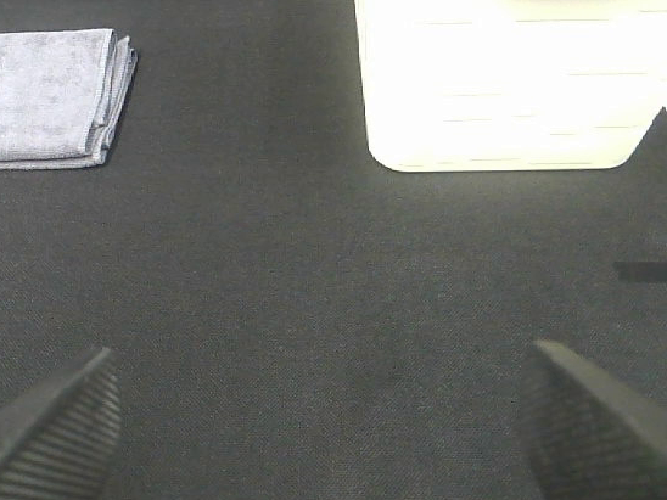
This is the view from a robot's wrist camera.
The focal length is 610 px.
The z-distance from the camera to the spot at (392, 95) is 427 millimeters.
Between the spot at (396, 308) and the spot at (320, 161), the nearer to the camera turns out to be the spot at (396, 308).
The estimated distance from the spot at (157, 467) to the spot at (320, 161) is 262 millimeters.
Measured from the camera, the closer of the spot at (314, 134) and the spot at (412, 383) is the spot at (412, 383).
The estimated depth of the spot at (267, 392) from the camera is 375 millimeters.
